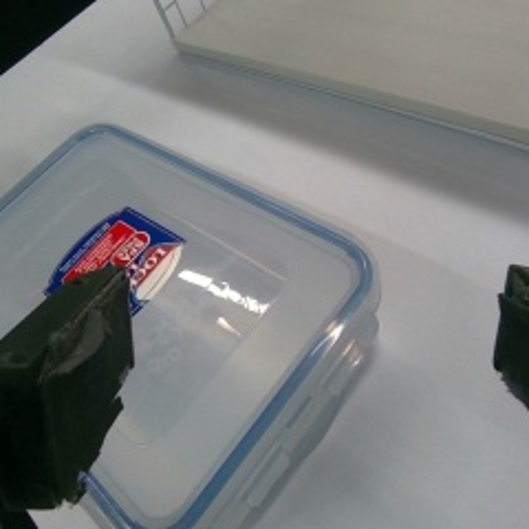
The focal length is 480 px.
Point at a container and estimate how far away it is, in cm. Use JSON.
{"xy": [254, 296], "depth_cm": 17.2}
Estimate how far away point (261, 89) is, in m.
0.35
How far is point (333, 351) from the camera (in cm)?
15.8
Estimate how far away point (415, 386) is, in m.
0.21
